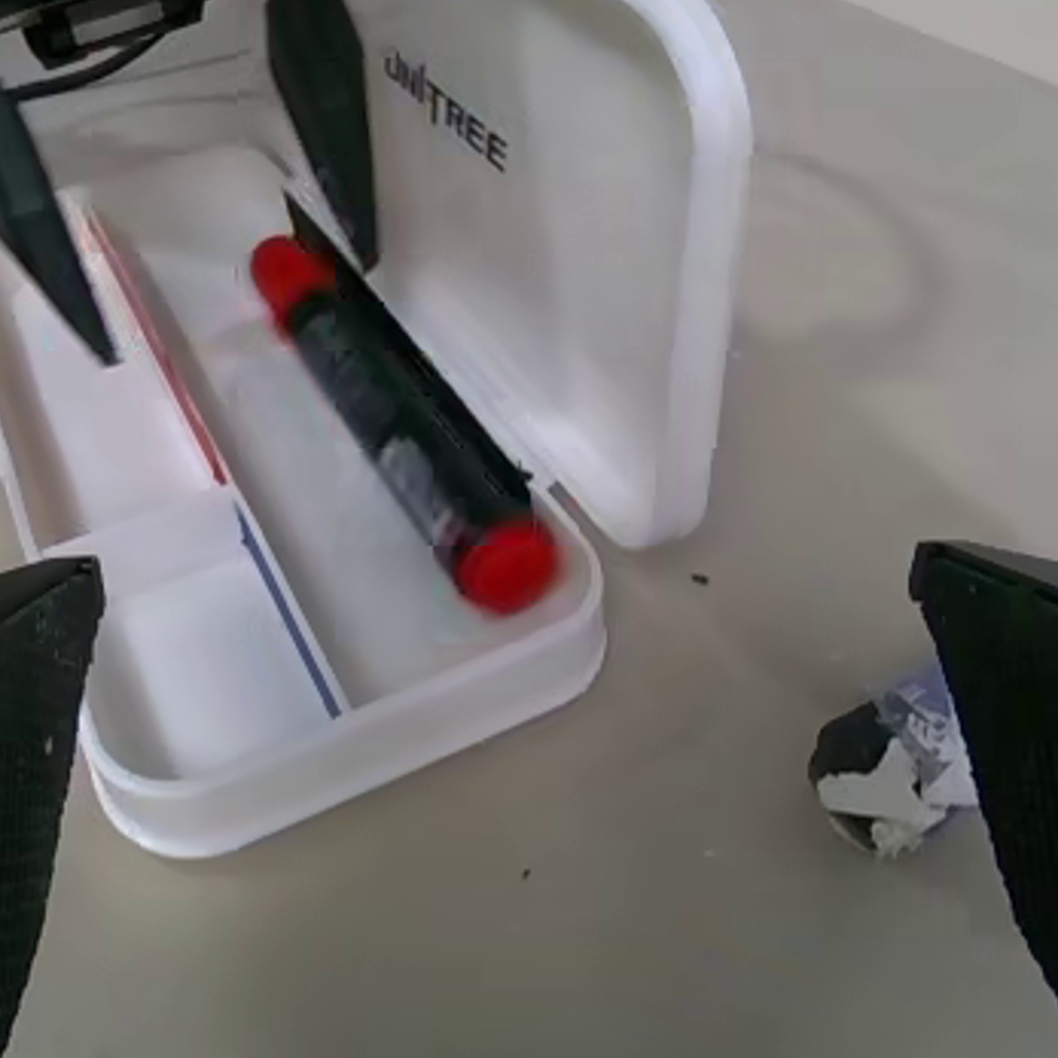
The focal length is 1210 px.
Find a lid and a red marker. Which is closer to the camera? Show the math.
Lid: pixel (559, 114), depth ≈ 17.4 cm
Red marker: pixel (464, 495), depth ≈ 20.5 cm
Depths: 17.4 < 20.5
Closer to the camera: lid
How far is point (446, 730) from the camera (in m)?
0.183
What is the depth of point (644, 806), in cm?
17.5
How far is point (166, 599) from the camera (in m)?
0.222
